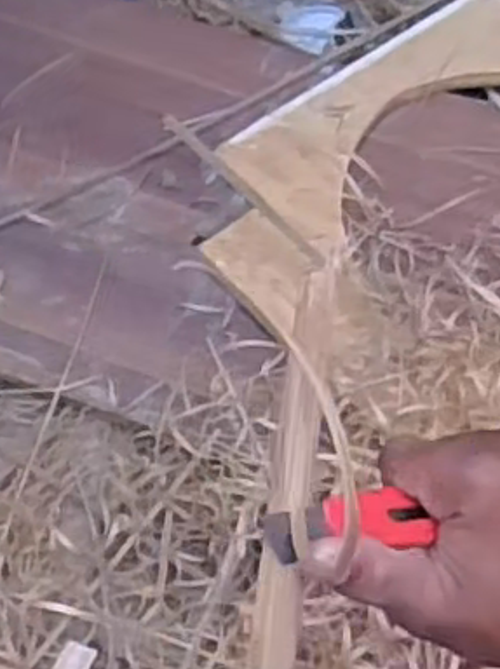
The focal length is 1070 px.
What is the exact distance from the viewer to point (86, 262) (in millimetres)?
893

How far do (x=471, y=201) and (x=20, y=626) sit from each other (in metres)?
0.52

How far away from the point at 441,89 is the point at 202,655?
0.57m

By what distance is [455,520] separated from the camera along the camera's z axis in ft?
1.19

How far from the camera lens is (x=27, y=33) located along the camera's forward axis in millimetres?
1017

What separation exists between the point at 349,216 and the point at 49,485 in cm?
33.6

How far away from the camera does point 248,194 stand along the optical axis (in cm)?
90.5

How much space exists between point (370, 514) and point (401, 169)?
24.93 inches

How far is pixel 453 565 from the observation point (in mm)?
362

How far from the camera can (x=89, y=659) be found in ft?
2.36

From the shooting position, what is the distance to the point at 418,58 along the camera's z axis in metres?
1.01

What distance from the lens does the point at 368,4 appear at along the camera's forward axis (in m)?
1.12

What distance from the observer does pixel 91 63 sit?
100.0cm

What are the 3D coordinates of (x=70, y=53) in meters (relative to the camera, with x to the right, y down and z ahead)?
(-0.170, -0.267, 1.005)

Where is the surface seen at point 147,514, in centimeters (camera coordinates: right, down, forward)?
(-7.6, 13.2, 78.2)

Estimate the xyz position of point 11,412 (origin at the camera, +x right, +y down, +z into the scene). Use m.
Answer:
(-0.196, 0.064, 0.868)

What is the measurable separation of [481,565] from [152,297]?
55.1 centimetres

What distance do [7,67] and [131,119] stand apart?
137mm
